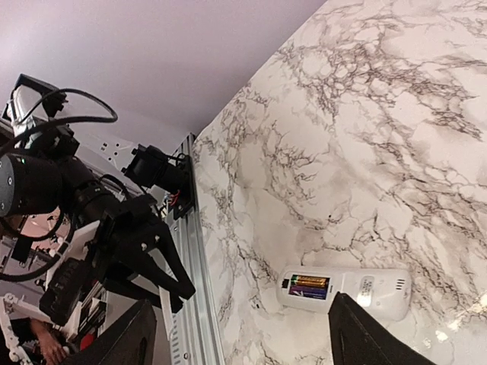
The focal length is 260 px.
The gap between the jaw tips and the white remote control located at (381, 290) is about 0.15 m.
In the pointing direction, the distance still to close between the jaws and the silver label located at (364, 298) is 0.06 m.
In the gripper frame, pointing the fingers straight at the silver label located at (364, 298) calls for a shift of 0.10 m to the right and 0.08 m down.
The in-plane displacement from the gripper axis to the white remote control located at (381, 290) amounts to 0.12 m to the right and 0.07 m down.
